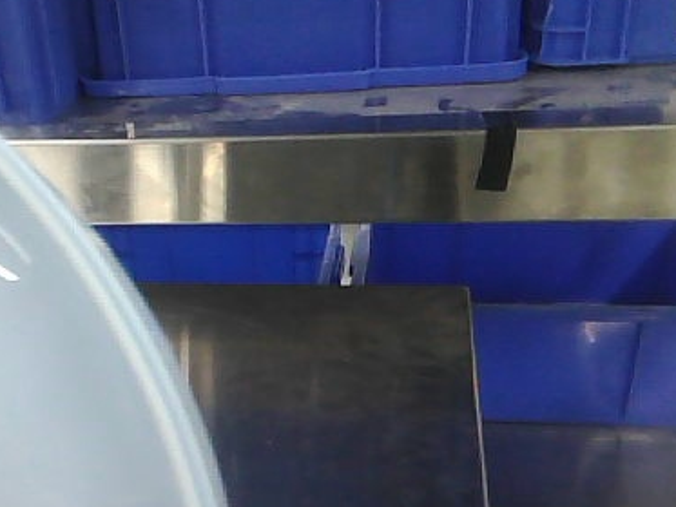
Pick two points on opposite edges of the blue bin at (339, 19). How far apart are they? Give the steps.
Actual size ≈ 32.7 cm
Endpoints: (96, 19), (519, 19)
Size in the image = 519 - 96 = 423 px
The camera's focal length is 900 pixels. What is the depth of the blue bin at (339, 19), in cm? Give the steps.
Depth = focal length · actual size / size in the image = 900 · 32.7 / 423 = 69.6 cm
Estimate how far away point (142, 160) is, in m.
0.58
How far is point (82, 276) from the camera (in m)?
0.11
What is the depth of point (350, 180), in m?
0.56
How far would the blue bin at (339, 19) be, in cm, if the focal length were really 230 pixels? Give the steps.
Depth = focal length · actual size / size in the image = 230 · 32.7 / 423 = 17.8 cm
